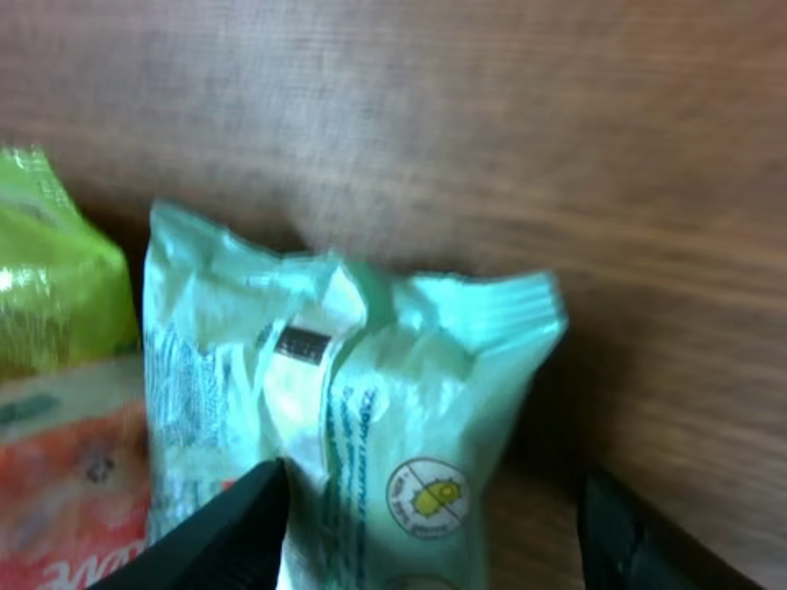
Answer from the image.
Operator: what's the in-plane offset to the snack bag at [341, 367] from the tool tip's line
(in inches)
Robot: 0.5 left and 1.1 up
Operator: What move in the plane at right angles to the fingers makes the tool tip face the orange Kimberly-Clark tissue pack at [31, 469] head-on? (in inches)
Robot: 2.6 left and 0.3 up
